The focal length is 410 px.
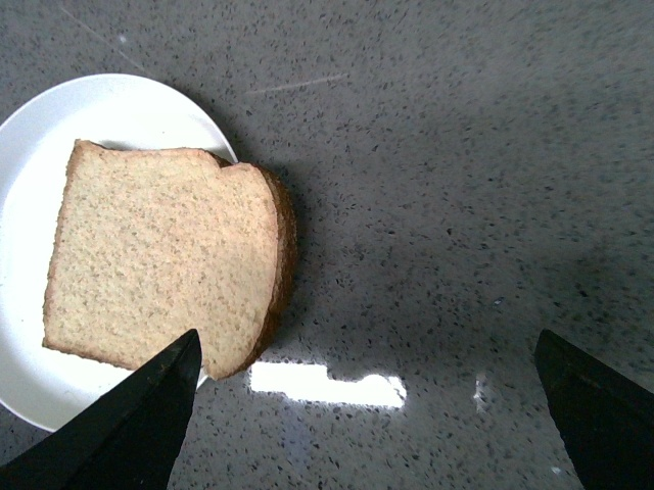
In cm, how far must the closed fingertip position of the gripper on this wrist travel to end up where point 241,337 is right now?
8.0

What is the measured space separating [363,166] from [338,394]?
10.8 cm

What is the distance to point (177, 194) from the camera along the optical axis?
0.187 meters

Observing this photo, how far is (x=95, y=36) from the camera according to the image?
0.241 m

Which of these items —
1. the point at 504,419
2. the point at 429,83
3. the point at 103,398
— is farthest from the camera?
the point at 429,83

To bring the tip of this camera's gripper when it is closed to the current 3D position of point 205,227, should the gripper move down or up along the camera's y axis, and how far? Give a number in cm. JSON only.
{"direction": "up", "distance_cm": 3.3}

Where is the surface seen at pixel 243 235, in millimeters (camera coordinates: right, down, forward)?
(-35, -6, 171)

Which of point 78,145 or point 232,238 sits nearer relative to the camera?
point 232,238

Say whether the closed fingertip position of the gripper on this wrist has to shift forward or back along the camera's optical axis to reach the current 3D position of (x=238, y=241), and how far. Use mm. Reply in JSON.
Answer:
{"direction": "forward", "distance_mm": 72}

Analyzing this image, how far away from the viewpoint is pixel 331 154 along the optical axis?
0.200 m

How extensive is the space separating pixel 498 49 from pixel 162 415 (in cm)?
20.0

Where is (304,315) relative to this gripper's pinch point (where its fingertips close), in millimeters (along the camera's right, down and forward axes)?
(-19, 9, 96)

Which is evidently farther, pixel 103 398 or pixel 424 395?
pixel 424 395

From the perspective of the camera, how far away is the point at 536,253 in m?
0.175

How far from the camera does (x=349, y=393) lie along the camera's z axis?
0.188 metres

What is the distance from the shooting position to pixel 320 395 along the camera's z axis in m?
0.191

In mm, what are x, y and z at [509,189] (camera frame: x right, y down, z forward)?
(81, -27, 180)

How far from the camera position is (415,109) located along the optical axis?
19.3 cm

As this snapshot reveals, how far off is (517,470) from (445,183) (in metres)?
0.127

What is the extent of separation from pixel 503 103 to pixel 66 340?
240mm

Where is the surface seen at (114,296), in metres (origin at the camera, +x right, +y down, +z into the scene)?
(-0.103, 0.023, 0.196)

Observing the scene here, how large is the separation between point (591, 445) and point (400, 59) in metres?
0.177

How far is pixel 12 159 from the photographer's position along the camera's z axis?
0.230 metres

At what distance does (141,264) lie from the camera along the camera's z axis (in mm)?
192

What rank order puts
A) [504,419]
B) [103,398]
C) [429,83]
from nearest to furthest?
1. [103,398]
2. [504,419]
3. [429,83]

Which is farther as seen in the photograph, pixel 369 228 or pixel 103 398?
pixel 369 228

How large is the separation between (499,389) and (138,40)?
0.870 ft
